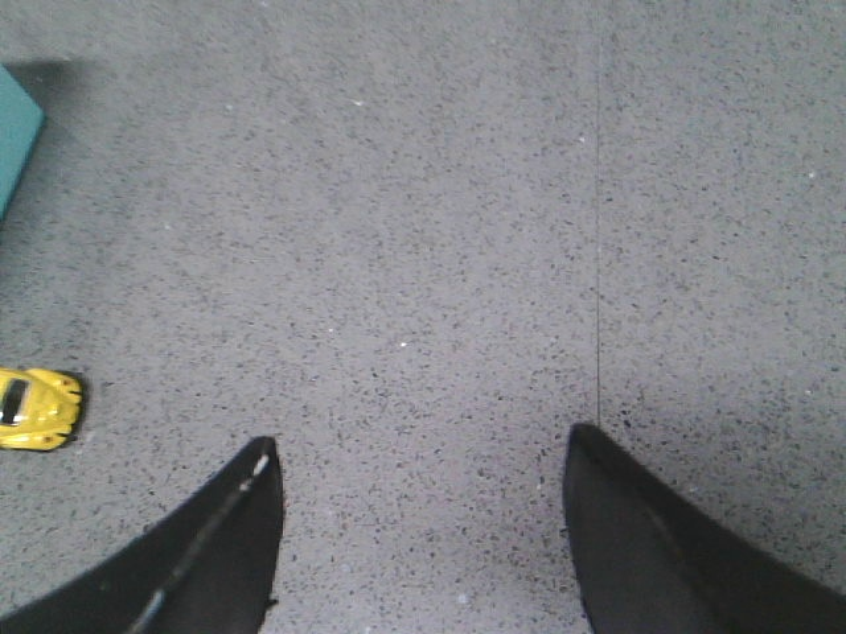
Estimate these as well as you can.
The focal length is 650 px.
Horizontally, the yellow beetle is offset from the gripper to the left.
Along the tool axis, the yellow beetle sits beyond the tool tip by 22.2 cm.
